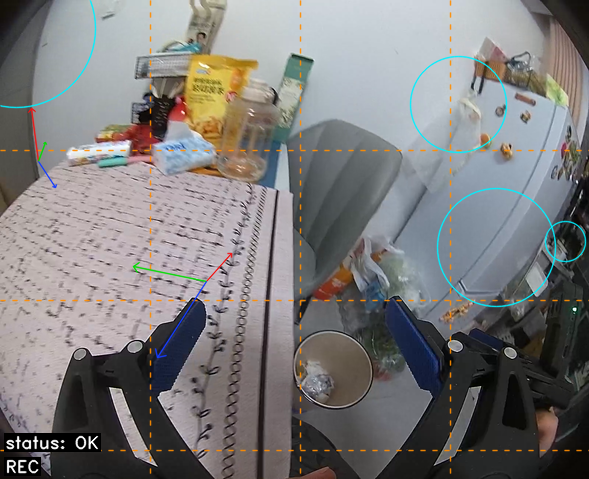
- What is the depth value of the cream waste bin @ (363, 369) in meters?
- about 0.580 m
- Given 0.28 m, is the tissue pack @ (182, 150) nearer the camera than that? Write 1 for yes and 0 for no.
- 0
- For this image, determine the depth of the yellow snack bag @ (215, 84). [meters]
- about 0.502 m
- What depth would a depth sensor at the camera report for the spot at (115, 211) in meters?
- about 0.307 m
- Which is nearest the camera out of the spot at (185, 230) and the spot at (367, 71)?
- the spot at (185, 230)
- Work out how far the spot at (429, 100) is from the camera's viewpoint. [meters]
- about 0.739 m
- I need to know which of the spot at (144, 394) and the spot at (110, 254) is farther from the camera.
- the spot at (110, 254)
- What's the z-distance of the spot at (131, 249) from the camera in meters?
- about 0.265 m
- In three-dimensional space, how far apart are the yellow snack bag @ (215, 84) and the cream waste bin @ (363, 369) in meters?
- about 0.933 m
